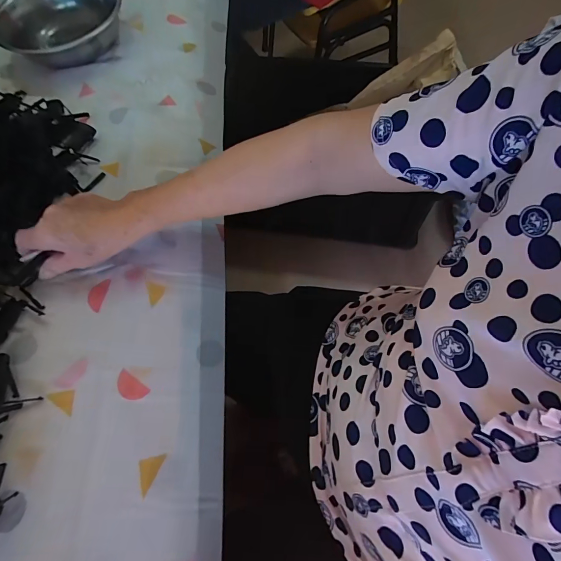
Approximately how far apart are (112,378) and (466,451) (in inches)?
12.71

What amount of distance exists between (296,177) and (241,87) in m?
0.743

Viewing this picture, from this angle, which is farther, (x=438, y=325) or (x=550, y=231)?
(x=438, y=325)

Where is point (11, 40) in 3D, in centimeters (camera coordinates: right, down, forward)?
(-42.5, -38.2, 51.6)

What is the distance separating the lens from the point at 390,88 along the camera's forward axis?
2.819 ft

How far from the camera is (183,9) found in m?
0.615

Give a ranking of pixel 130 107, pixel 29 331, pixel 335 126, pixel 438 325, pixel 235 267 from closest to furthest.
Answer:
pixel 438 325 → pixel 335 126 → pixel 29 331 → pixel 130 107 → pixel 235 267

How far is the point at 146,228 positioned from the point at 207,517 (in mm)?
273

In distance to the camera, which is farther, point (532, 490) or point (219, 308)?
point (219, 308)

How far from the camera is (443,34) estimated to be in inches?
29.34

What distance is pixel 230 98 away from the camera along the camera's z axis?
92.9 cm

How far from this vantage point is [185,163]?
46.0cm

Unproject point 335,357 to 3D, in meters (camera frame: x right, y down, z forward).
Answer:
(0.064, 0.085, 0.411)

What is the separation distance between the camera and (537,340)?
0.197 meters

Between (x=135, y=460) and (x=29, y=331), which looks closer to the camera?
(x=135, y=460)

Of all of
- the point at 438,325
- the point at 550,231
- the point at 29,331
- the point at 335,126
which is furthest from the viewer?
the point at 29,331

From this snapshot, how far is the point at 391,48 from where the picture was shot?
39.91 inches

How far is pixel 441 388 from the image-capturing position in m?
0.264

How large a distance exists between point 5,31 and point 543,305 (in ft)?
2.529

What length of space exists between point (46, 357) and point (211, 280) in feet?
0.616

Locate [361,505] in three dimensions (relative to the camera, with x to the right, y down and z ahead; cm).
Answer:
(6.8, 18.4, 31.1)

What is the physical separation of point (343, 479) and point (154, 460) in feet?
0.570

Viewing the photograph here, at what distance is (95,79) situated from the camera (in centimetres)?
52.5
